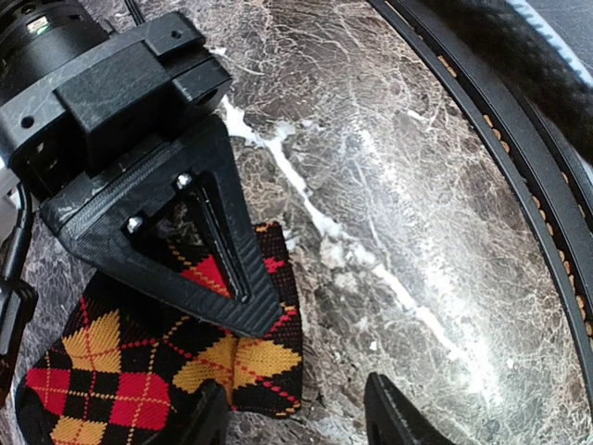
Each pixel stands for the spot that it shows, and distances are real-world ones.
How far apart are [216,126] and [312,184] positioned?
6.0 centimetres

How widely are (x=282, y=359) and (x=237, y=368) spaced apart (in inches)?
0.75

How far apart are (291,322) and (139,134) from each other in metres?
0.09

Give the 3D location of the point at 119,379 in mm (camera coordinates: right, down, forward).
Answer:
(-87, 80, 134)

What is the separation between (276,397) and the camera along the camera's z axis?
10.9cm

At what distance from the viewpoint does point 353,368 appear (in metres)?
0.13

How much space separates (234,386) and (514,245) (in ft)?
0.47

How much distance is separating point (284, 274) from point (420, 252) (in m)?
0.06

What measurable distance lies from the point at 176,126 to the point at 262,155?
0.07 metres

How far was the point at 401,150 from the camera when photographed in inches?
5.74

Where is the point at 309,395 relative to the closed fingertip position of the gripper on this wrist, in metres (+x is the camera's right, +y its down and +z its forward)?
(0.007, 0.022, 0.036)

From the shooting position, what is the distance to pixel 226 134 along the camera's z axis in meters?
0.10

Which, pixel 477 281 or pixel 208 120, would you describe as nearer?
pixel 208 120

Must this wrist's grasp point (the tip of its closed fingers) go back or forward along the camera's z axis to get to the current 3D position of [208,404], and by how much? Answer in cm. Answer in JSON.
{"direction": "back", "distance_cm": 1.8}

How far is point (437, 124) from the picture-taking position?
0.479ft

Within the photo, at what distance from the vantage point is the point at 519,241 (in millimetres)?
128

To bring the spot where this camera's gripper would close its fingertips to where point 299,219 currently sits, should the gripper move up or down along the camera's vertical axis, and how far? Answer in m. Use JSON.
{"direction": "up", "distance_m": 0.056}

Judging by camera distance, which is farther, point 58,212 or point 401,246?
point 401,246

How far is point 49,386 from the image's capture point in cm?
13.9

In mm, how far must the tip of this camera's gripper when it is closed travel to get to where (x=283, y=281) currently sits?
46

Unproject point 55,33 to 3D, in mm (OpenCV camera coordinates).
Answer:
(-77, -62, 72)

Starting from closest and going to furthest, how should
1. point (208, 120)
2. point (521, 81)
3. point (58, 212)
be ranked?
1. point (58, 212)
2. point (208, 120)
3. point (521, 81)

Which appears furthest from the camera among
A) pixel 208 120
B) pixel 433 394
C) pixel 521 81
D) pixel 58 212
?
pixel 521 81

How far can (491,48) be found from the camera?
0.494 feet

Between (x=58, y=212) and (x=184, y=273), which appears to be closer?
(x=58, y=212)

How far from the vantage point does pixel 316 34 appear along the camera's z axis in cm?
16.8

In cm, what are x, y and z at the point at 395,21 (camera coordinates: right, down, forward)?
(6.6, -12.6, 16.4)
